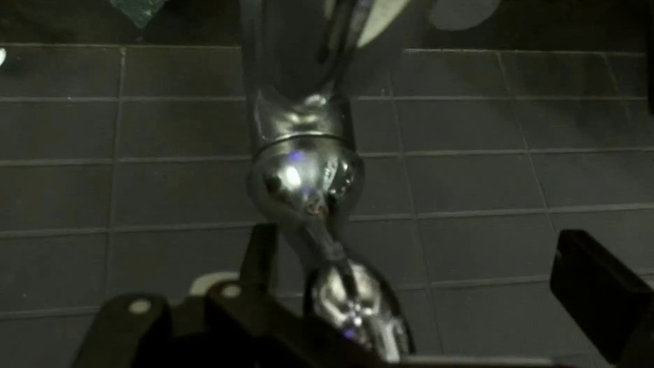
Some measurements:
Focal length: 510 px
Input: What's the camera depth reading for the faucet at (305, 123)? (in inches)
Output: 8.1 in
Input: the depth at pixel (634, 56)? (in inches)
Output: 18.3 in
Input: distance from camera to pixel (5, 257)? (in inches)
Output: 12.2 in
Input: Let me check the distance from pixel (634, 56) to the faucet at (305, 123). (in inches)
Output: 15.5 in
Input: How far does pixel (80, 303) sit from pixel (5, 257)? (in inches)
Output: 2.2 in
